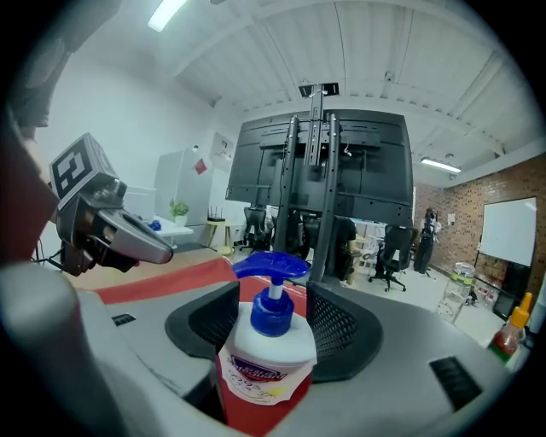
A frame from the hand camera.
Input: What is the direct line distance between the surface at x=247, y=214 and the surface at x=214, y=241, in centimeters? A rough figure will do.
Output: 91cm
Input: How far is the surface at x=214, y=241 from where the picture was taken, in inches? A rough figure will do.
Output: 83in
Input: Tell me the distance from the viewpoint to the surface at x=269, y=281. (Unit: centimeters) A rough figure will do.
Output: 41cm
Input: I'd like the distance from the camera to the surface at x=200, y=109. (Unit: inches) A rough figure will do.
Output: 66in
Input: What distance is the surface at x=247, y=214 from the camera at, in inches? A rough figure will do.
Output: 107in
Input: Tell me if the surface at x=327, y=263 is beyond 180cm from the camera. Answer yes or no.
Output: No
